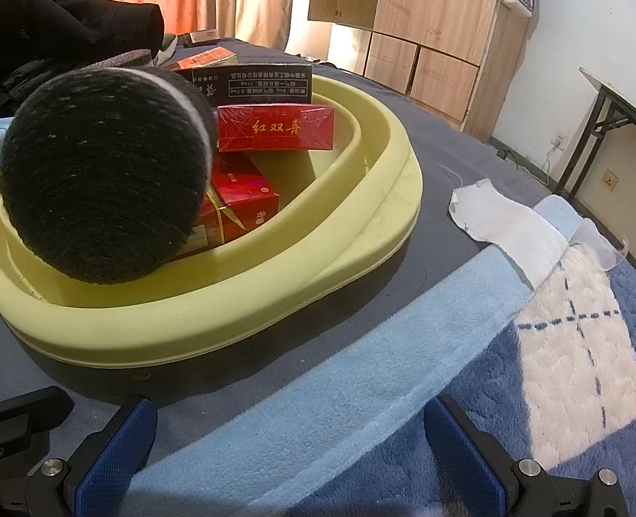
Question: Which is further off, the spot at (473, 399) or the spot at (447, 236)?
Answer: Seen from the camera, of the spot at (473, 399) and the spot at (447, 236) the further one is the spot at (447, 236).

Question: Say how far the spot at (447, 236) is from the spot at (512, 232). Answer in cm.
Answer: Going straight from the spot at (447, 236) to the spot at (512, 232) covers 4.6 centimeters.

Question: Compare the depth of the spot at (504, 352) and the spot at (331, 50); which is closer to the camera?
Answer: The spot at (504, 352) and the spot at (331, 50) differ in depth, and the closer of them is the spot at (504, 352).

